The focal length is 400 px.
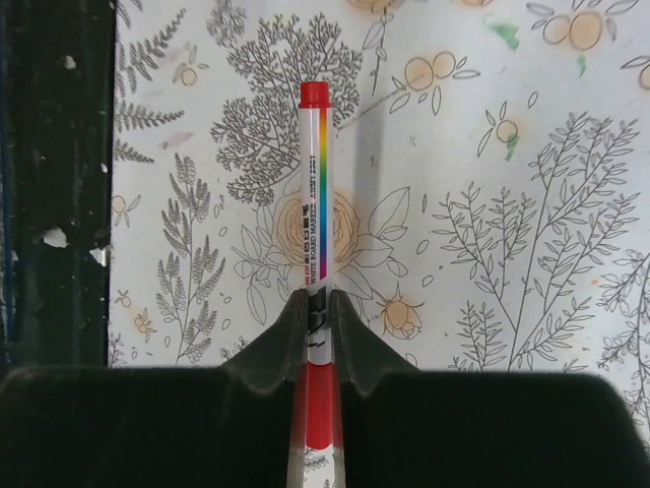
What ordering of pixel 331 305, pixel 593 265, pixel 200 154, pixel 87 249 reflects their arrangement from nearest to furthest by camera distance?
pixel 331 305, pixel 593 265, pixel 200 154, pixel 87 249

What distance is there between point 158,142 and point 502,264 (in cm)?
16.6

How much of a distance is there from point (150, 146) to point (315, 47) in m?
0.091

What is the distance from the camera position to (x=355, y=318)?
11.6cm

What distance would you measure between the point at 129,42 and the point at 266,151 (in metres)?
0.082

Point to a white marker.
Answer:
[312,194]

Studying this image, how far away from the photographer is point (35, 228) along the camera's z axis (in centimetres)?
21.6

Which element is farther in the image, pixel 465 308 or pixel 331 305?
pixel 465 308

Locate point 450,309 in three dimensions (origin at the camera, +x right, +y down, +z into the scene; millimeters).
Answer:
(56, 27, 177)

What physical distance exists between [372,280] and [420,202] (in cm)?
4.1

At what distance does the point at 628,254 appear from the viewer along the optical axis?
0.518ft

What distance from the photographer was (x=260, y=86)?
17.4cm

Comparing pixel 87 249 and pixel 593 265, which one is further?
pixel 87 249

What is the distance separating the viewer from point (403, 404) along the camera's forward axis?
0.037 metres

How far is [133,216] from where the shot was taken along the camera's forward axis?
200 millimetres

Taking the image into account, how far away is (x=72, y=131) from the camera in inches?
7.87

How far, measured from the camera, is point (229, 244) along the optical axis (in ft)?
0.631

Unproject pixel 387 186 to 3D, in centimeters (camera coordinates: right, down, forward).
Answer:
(2.7, -2.7, 17.2)
